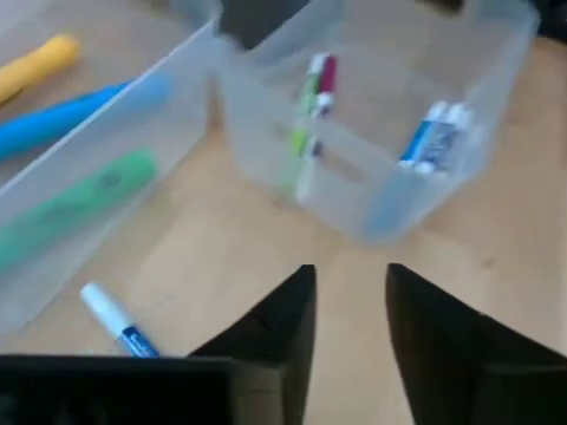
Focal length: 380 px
As viewed from the wrist camera, by how much is the blue-and-white marker at x=118, y=325 above or below the gripper's line?
Answer:
5.7 cm down.
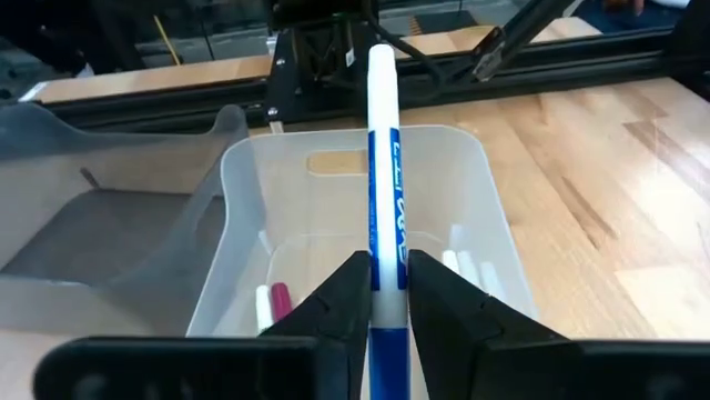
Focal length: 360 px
As viewed from the wrist camera, by how much is the blue-and-white marker at x=382, y=190 above or below the gripper's line?
Answer:
2.2 cm up.
